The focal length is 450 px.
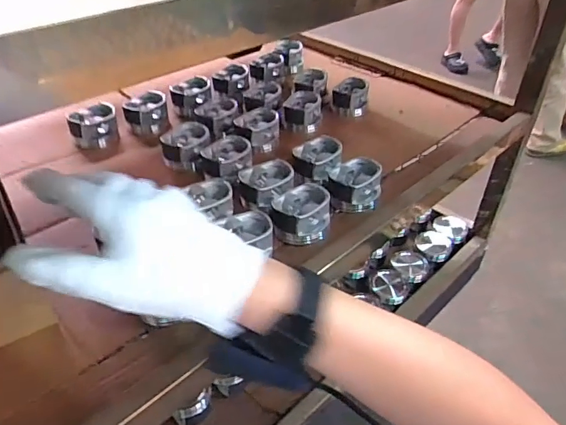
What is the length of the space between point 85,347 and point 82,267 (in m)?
0.231

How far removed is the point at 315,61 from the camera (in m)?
1.099

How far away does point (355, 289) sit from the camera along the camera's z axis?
2.949 feet

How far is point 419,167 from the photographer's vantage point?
2.284ft

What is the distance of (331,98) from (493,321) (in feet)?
3.552

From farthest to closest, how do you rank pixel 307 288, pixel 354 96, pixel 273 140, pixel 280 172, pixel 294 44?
pixel 294 44 > pixel 354 96 > pixel 273 140 > pixel 280 172 > pixel 307 288

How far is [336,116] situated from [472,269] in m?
0.468

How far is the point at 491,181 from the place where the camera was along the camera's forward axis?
914 millimetres

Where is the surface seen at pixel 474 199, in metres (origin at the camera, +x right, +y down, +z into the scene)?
(0.411, -0.029, 0.950)

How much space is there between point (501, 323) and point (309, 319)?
4.797 feet

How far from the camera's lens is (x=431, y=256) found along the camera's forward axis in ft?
3.108

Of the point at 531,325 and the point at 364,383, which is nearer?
the point at 364,383

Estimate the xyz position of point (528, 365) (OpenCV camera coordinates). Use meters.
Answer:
(0.799, 0.497, 1.435)

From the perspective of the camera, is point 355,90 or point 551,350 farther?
point 551,350

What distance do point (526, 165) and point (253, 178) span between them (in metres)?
1.894

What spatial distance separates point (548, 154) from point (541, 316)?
100.5 cm

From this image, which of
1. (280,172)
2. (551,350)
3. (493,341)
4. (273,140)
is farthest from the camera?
(493,341)

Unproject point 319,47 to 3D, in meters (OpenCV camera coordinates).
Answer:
(0.088, -0.398, 1.088)

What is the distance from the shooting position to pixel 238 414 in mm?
726

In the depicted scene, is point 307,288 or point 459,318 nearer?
point 307,288

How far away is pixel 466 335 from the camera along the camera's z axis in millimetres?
1611

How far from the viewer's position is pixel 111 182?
28.8 centimetres

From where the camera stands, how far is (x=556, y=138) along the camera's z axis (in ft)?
6.536
